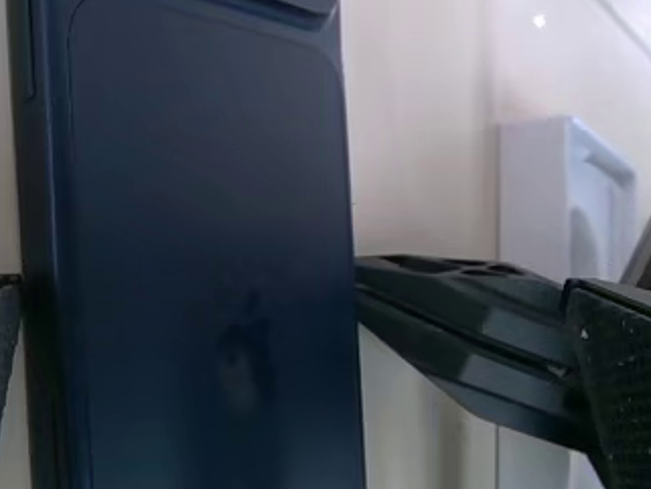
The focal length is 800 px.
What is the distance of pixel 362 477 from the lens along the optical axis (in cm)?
16.0

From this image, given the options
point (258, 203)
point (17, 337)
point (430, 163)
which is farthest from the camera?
point (430, 163)

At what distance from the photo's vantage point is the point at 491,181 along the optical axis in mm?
247

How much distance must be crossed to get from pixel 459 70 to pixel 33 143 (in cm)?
15.8

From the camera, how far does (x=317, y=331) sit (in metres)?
0.143

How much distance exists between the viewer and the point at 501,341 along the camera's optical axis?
153mm

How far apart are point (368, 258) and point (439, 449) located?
0.228 feet

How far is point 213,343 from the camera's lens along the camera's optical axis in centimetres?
11.7

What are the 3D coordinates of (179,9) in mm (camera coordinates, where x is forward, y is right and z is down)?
(115, -21, -35)

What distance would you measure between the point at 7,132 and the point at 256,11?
0.164 ft

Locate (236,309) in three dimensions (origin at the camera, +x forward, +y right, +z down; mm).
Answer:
(122, -14, 10)

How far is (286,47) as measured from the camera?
0.138 meters

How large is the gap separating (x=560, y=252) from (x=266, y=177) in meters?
0.132

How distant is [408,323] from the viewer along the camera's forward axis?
0.157m

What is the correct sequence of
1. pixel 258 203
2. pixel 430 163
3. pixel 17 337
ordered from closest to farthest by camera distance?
pixel 17 337 < pixel 258 203 < pixel 430 163

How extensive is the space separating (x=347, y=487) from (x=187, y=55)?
0.283ft

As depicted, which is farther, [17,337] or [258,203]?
[258,203]

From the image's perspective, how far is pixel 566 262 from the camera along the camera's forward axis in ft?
0.791

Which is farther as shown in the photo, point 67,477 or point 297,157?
point 297,157

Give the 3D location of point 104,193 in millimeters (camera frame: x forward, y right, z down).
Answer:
(103, -29, -7)

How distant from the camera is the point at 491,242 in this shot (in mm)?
245

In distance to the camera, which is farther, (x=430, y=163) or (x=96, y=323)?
(x=430, y=163)
